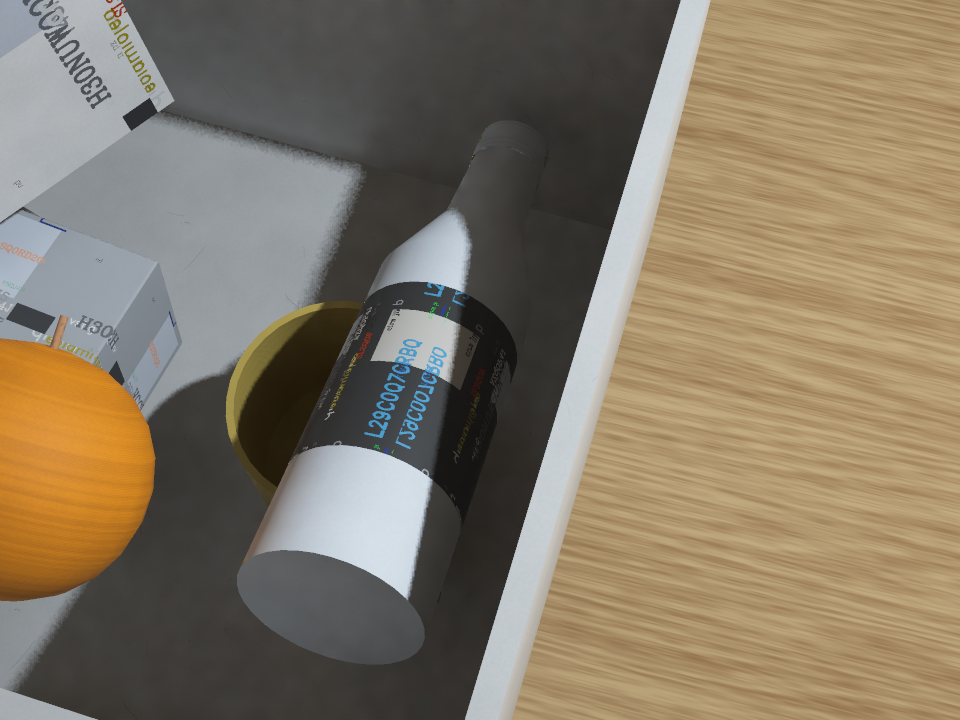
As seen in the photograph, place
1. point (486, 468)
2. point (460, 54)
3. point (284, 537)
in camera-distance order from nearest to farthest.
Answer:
1. point (284, 537)
2. point (460, 54)
3. point (486, 468)

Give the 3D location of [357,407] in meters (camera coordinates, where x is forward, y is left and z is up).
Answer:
(0.403, 0.039, -0.015)

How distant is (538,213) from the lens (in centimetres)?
61.2

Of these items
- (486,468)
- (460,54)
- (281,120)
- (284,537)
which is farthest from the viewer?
(281,120)

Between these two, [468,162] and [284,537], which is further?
[468,162]

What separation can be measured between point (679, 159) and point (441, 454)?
282 millimetres

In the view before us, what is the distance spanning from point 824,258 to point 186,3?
12.30 inches

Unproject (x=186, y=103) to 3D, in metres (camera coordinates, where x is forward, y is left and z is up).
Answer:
(0.621, 0.143, 0.125)

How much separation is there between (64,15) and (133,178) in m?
0.233

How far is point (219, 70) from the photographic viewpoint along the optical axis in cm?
58.3

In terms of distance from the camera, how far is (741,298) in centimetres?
59.8

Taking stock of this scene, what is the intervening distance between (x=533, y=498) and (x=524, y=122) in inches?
9.92

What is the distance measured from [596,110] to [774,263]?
13.6 cm

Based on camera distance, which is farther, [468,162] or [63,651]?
[468,162]

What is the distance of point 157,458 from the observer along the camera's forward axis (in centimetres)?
56.7

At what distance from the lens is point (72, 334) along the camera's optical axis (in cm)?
44.2

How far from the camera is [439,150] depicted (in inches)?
23.18

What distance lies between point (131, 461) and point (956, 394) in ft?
1.246

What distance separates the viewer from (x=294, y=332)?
20.24 inches

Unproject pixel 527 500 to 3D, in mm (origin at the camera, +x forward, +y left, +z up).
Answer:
(559, -21, -62)

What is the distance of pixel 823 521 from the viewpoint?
0.557m

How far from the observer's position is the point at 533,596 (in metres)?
0.325

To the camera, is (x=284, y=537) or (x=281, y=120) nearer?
(x=284, y=537)
